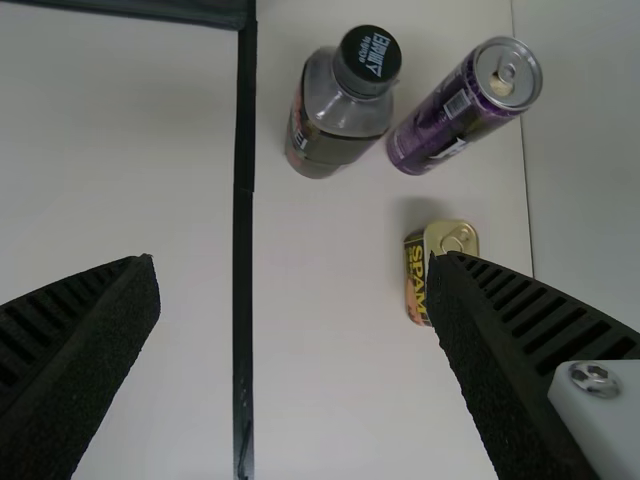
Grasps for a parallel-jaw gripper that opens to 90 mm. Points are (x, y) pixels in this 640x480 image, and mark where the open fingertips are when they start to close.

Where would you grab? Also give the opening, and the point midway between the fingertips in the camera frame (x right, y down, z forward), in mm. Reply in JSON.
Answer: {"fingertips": [[294, 56], [411, 110]], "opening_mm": 87, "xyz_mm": [23, -105, 264]}

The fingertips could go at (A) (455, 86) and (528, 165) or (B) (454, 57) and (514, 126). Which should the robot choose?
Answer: B

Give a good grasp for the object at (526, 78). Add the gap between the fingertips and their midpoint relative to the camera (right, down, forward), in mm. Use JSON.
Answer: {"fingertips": [[450, 53], [514, 134]], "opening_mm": 80, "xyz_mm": [125, -113, 303]}

